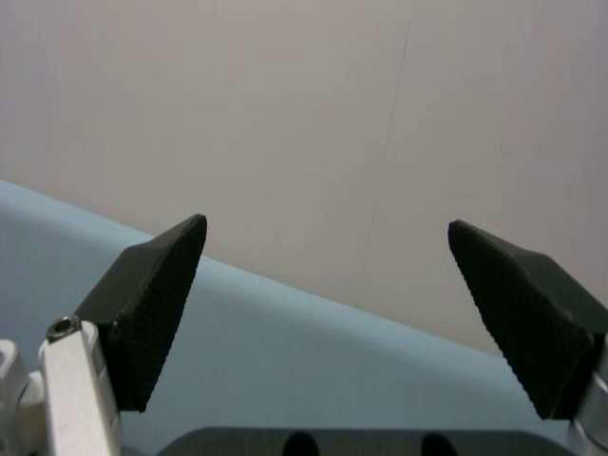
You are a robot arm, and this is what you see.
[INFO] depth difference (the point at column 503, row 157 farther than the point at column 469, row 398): 102 mm.
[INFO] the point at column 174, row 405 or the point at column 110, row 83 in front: The point at column 174, row 405.
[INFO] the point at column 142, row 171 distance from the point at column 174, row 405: 287 mm.
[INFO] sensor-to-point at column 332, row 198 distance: 463 mm.
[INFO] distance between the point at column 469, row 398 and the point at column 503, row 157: 259 mm.
